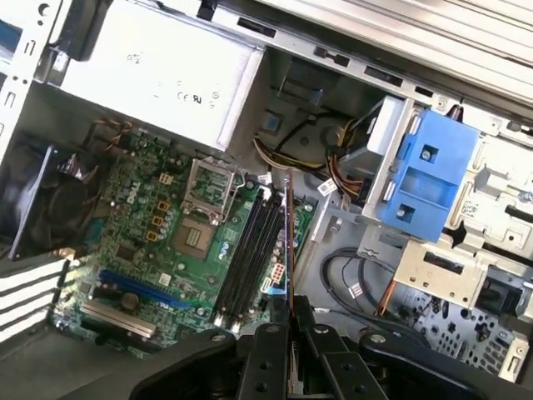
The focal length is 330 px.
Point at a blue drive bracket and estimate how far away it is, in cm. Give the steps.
Position in the image: (425, 175)
Edges: (404, 232), (448, 117)
Size in the image = sqrt((448 - 404)^2 + (232 - 117)^2) = 123 px
Physical size ≈ 8.2 cm
Depth = focal length * physical size / size in the image = 330 * 8.2 / 123 = 22.0 cm
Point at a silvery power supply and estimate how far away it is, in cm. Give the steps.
Position in the image: (157, 76)
Edges: (96, 43), (245, 100)
Size in the image = sqrt((245 - 96)^2 + (100 - 43)^2) = 160 px
Physical size ≈ 11.4 cm
Depth = focal length * physical size / size in the image = 330 * 11.4 / 160 = 23.5 cm
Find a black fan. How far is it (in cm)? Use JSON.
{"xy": [37, 200], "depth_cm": 24.6}
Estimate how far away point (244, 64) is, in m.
0.23
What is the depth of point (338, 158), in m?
0.33
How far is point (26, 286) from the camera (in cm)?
32.3
